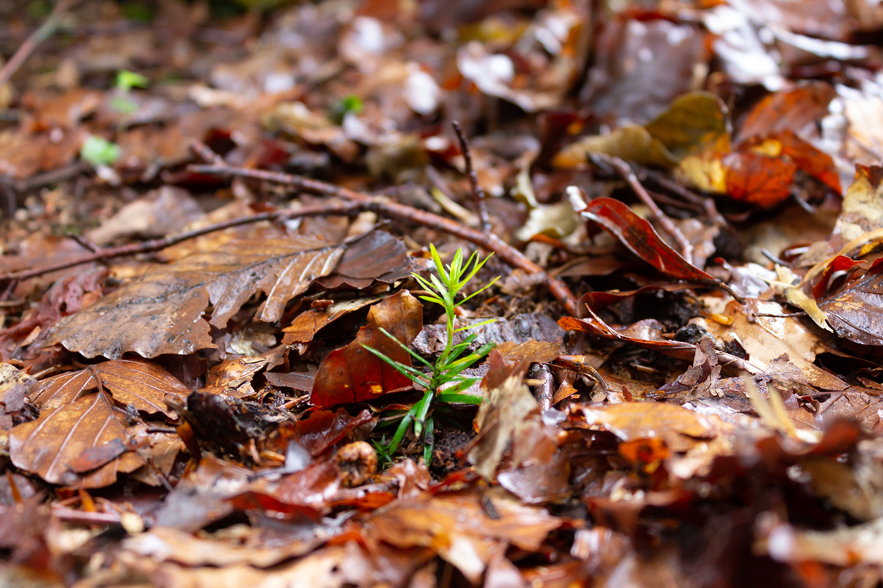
[INFO] the dry brown leaf at (x=190, y=294) range from camera: 20 cm
[INFO] measured distance the red leaf at (x=642, y=239) to the thin twig at (x=410, y=217): 8 cm
